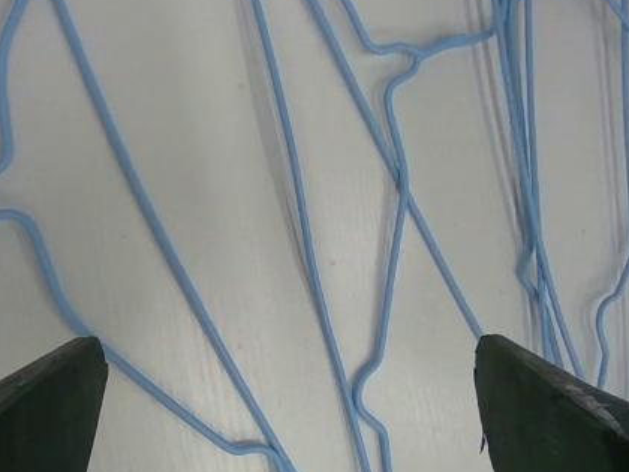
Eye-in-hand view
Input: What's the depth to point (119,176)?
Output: 251 millimeters
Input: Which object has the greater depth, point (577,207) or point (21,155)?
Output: point (577,207)
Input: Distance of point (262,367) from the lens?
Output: 274 millimeters
